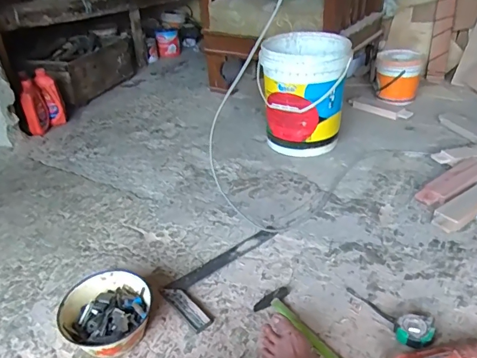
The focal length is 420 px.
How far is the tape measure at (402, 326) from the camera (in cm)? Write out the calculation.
Edge pixels: (346, 289), (433, 320)
Real size ~ 19.5 cm
Apparent size = sqrt((433 - 346)**2 + (320 - 289)**2) = 92 px
Distance = focal length * real size / apparent size = 420 * 19.5 / 92 = 89.0 cm
